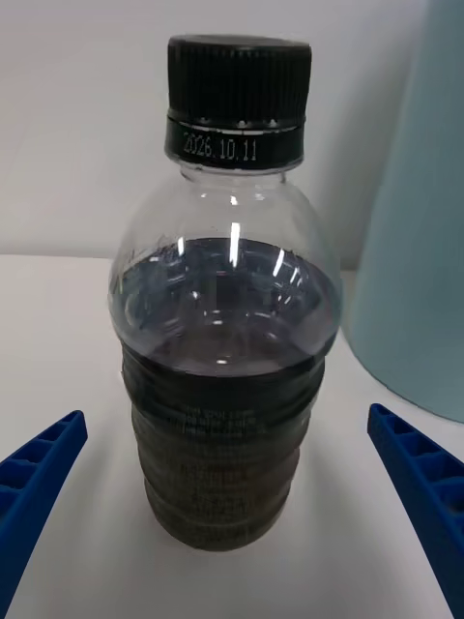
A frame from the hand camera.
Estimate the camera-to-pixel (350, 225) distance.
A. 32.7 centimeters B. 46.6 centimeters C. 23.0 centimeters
A
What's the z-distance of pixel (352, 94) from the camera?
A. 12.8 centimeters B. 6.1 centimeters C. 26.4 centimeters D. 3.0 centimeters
C
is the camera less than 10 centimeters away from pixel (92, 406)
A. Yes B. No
B
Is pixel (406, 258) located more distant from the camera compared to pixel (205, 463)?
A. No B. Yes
B
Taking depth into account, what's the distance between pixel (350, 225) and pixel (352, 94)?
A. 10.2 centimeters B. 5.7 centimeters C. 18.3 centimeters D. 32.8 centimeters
A
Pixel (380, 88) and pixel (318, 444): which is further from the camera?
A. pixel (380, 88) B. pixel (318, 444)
A
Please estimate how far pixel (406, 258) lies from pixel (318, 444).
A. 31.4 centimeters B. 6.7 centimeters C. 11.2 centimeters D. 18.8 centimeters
C
